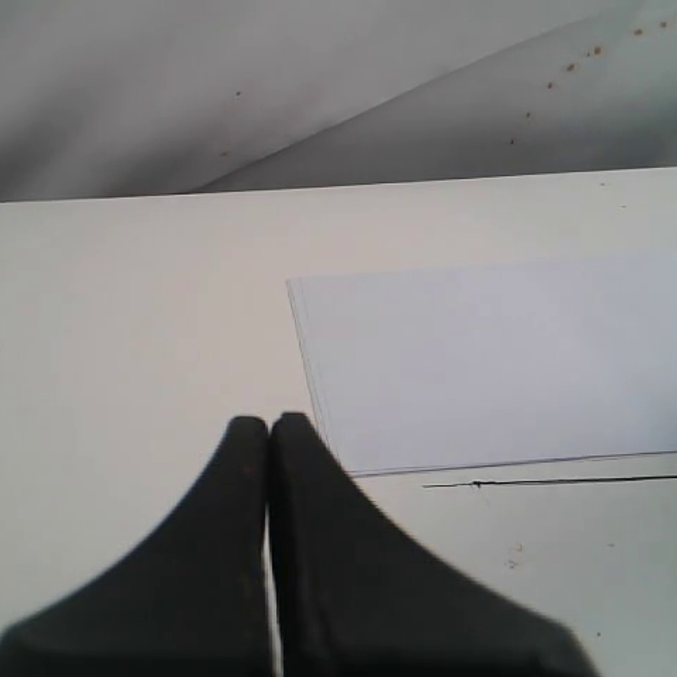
the paper at pixel [488, 366] offset left or right = Right 14.2 centimetres
gripper advance to level with the paper at pixel [488, 366] = 30.1 centimetres
